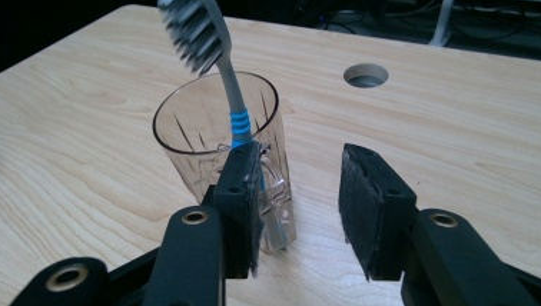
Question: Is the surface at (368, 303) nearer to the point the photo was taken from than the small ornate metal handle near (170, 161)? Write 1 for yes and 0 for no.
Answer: I can't see the small ornate metal handle here.

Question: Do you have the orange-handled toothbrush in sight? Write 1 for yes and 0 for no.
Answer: 0

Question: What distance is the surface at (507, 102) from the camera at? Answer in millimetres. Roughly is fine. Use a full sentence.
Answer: From the viewpoint of this photo, the surface at (507, 102) is 294 millimeters away.

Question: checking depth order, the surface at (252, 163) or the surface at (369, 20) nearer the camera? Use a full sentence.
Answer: When the surface at (252, 163) and the surface at (369, 20) are compared by distance to the camera, the closer is the surface at (252, 163).

